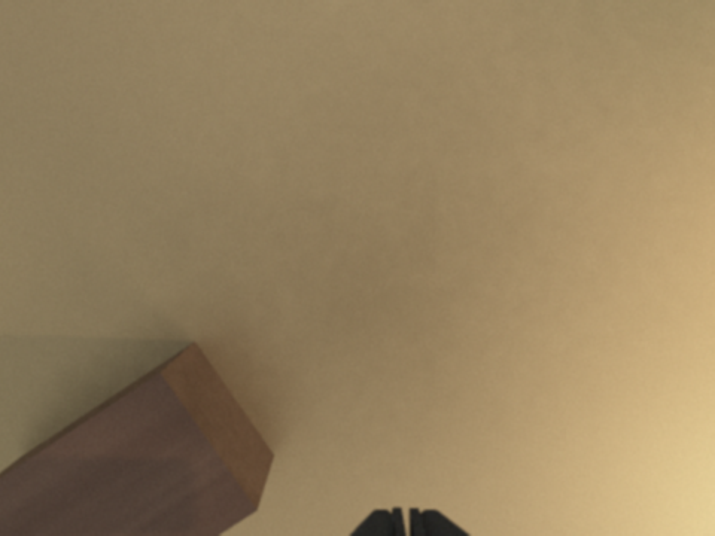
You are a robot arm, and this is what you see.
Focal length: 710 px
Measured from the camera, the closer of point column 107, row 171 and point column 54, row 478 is point column 54, row 478.
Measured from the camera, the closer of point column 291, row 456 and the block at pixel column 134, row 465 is the block at pixel column 134, row 465.
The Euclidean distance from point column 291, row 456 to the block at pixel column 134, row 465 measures 1.6 inches.
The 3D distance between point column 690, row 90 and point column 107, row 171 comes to 4.9 inches.
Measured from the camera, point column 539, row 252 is 6.1 inches away.
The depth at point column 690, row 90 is 6.0 inches.
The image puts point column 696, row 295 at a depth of 6.1 inches.
